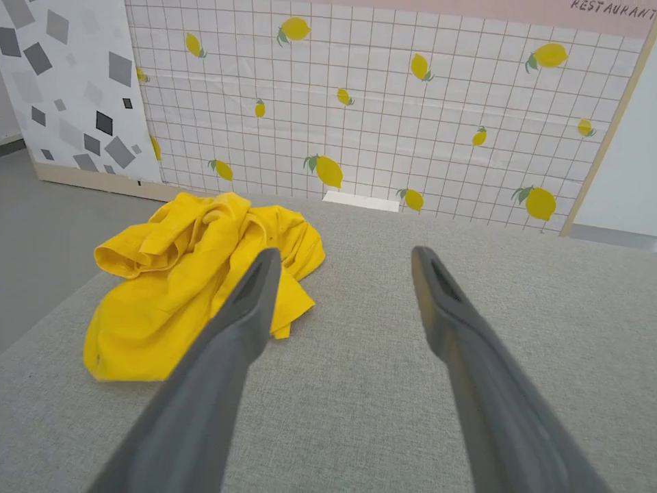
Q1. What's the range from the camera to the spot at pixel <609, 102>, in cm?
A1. Roughly 72 cm.

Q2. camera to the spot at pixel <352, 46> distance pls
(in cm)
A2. Roughly 78 cm.

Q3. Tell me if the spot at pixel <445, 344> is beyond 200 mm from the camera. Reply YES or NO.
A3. NO.

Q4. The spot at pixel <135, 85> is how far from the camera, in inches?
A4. Roughly 38 in.

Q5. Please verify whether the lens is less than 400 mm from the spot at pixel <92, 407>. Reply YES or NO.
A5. YES.

